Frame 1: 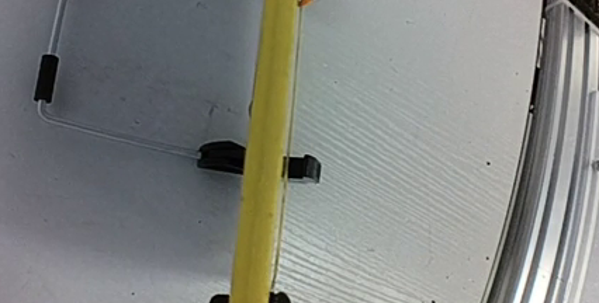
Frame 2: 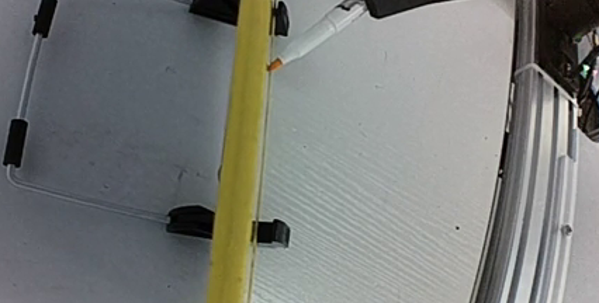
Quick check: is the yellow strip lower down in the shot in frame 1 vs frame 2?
no
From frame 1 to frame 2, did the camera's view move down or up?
up
